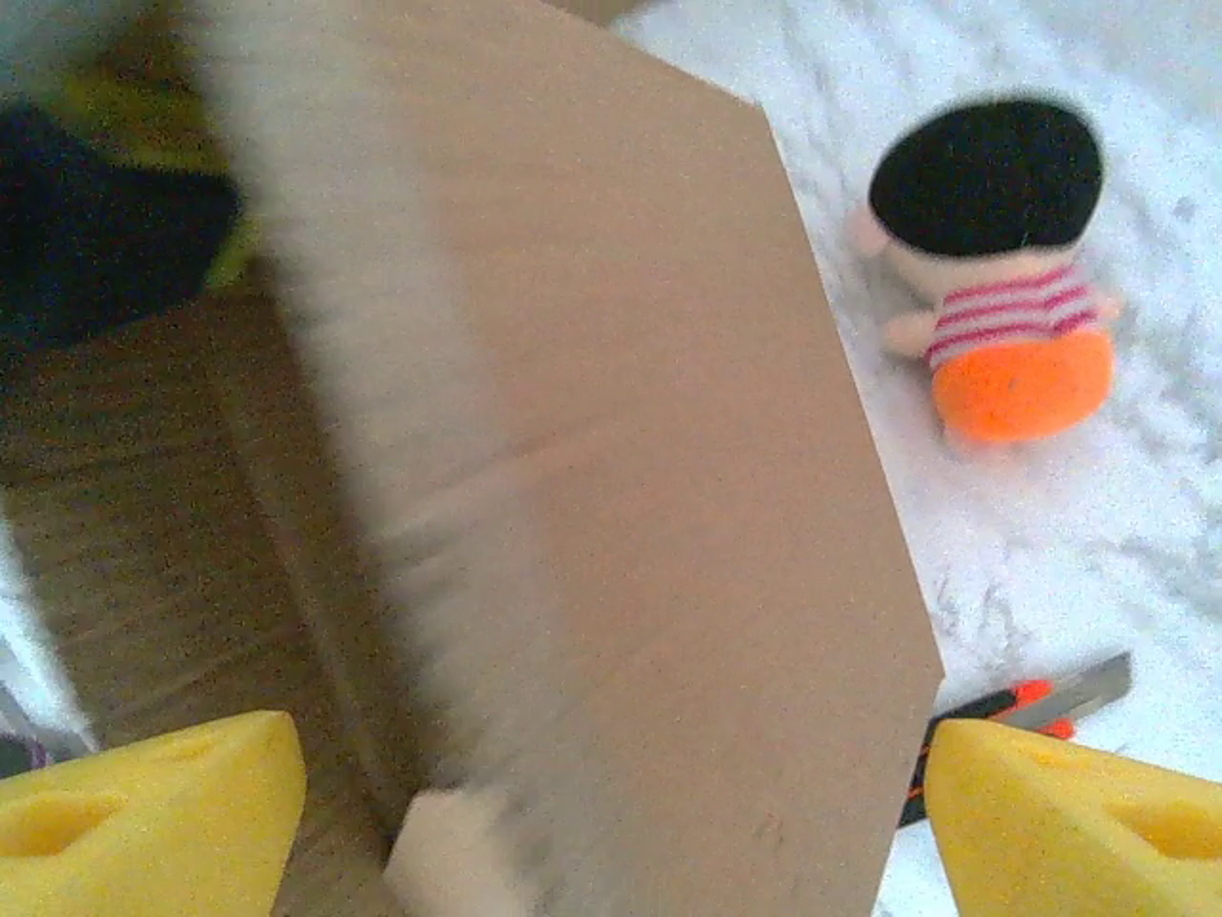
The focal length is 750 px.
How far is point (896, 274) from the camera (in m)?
0.44
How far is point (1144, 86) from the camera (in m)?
0.48
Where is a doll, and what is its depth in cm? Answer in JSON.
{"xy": [978, 211], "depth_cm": 35.8}
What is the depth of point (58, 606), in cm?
16.5
